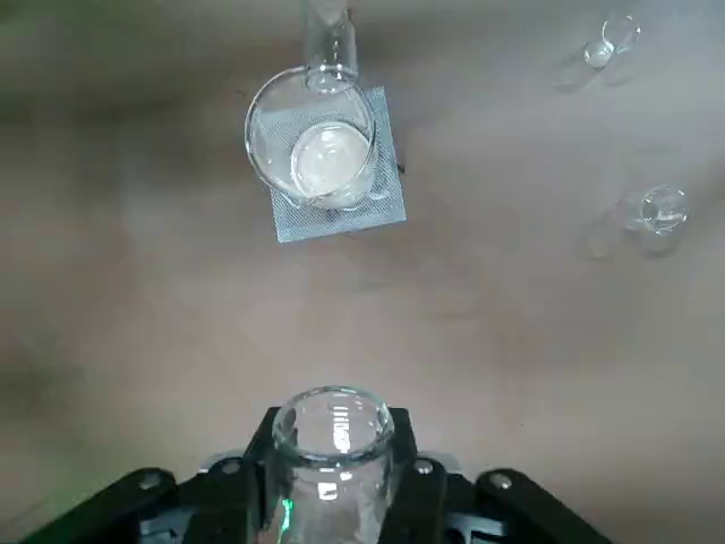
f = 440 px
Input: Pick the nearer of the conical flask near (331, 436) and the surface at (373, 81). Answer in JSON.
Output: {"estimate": "conical flask near (331, 436)"}
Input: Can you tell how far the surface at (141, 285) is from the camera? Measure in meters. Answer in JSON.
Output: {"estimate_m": 0.583}
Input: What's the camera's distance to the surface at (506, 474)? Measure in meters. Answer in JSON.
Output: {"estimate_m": 0.101}
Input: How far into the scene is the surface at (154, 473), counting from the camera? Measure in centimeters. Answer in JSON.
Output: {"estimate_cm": 10.4}
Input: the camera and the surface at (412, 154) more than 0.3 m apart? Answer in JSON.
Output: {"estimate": true}
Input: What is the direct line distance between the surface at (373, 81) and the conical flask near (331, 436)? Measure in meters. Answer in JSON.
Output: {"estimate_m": 0.489}
